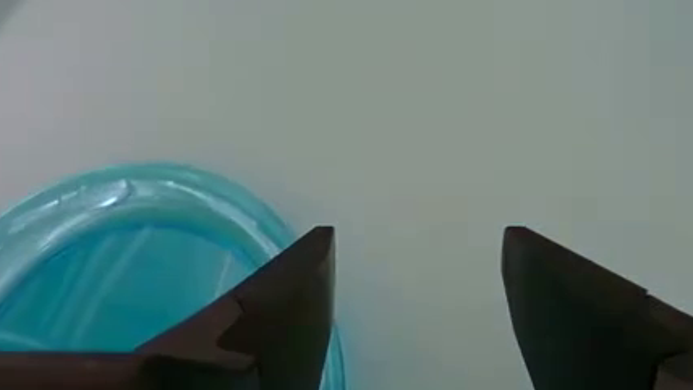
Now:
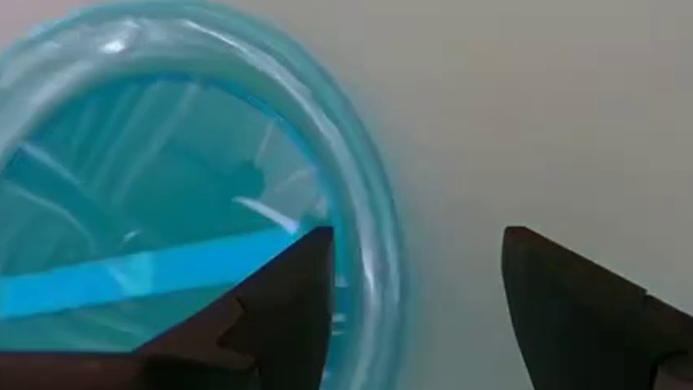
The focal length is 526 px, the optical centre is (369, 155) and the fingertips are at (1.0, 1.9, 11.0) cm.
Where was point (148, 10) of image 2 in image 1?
[135, 170]
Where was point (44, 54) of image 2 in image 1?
[44, 210]
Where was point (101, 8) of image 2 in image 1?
[95, 170]
